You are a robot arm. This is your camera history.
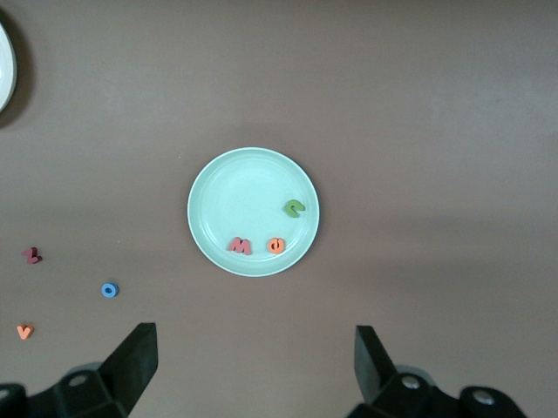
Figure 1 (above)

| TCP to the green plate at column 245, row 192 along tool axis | 36.3 centimeters |
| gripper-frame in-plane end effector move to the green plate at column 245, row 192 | left by 4.1 centimeters / up by 4.5 centimeters |
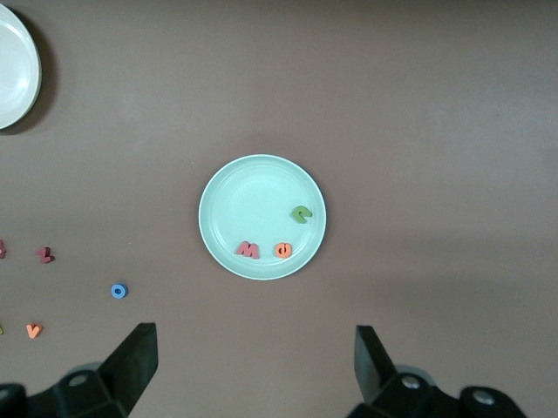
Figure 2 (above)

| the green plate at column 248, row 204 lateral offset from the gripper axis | left by 3.7 centimeters |
